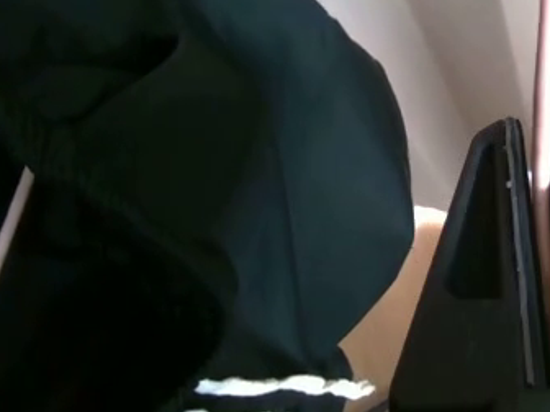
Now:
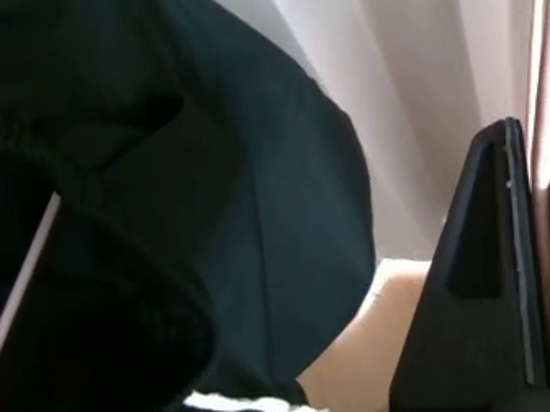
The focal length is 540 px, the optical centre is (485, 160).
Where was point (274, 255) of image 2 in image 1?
[299, 216]
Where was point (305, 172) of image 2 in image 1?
[327, 122]
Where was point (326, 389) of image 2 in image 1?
[371, 347]
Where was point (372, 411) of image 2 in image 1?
hidden
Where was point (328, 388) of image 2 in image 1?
[372, 345]
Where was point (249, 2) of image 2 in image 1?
out of view
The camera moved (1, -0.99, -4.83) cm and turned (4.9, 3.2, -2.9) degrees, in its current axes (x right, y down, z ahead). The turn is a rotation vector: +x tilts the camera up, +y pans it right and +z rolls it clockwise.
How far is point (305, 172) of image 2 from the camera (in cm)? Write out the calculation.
Same point in image 1: (327, 122)
Lens distortion: small
Corrected for the turn = (327, 122) rotated by (-4.9, -3.2, 2.9) degrees = (295, 159)
Shift in y = 159 - 172 = -13 px
Pixels from centre = 159 - 160 = -1 px
Depth = (focal length * move down - pixels from centre * move ahead) / shift = (540 * (-0.99) - (-1) * (-4.83)) / (-13) = (-534.6 - 4.83) / (-13) = -539.43 / (-13) = 41.5 cm
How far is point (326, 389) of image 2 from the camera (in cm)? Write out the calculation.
Same point in image 1: (371, 347)
Lens distortion: small
Corrected for the turn = (371, 347) rotated by (-4.9, -3.2, 2.9) degrees = (324, 396)
Shift in y = 396 - 389 = 7 px, too small to triangulate
Depth by eye ≈ 112.2 cm
